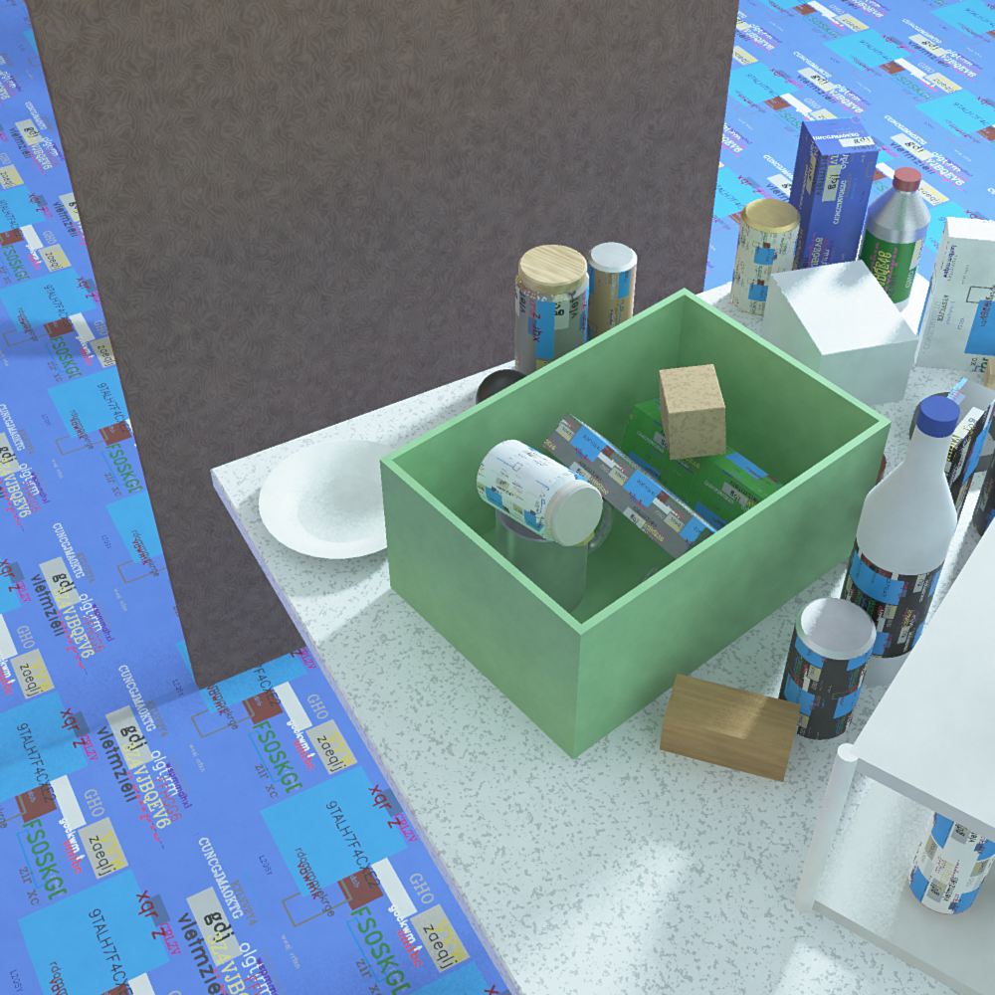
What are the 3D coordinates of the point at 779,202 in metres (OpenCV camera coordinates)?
(0.319, -0.334, 1.622)

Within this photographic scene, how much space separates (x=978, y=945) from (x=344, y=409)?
1159 millimetres

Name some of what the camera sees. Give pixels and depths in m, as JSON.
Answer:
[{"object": "can", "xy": [827, 666], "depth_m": 1.177}, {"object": "bottle", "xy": [895, 236], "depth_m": 1.598}]

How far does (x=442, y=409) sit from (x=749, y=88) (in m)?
2.24

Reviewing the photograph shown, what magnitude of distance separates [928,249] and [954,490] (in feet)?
6.05

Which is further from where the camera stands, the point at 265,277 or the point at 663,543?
the point at 265,277

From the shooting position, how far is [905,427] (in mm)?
1537

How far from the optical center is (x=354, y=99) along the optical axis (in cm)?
167.9

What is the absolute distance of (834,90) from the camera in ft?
11.45

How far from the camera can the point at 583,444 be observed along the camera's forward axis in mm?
1318

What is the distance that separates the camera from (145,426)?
6.017 feet

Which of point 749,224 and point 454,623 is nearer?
point 454,623

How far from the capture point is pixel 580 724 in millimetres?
1209

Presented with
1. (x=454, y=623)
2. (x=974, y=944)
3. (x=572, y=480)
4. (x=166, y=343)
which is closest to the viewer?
(x=974, y=944)

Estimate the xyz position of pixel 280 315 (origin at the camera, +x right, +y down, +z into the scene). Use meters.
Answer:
(-0.277, -0.231, 1.828)

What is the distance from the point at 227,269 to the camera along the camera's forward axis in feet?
5.71

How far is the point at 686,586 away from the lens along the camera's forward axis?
1.20 metres

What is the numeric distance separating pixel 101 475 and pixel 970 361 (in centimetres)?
156.5
